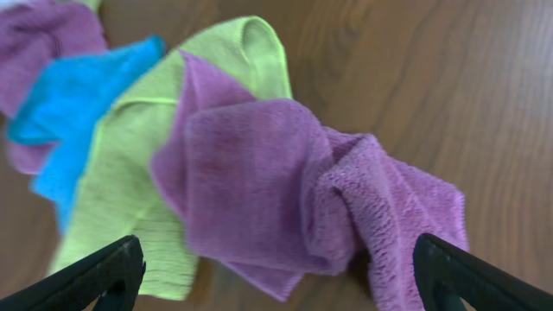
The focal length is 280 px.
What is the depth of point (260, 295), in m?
0.206
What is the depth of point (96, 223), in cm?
22.7
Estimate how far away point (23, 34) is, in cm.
34.1
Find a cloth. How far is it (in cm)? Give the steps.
Location: (282, 189)
Edges: (265, 290), (335, 131)
Apparent span = sqrt((335 - 265)**2 + (290 - 131)**2) = 174 px
Actual span ~ 12.7 cm
Distance = focal length * actual span / apparent span = 280 * 12.7 / 174 = 20.4 cm
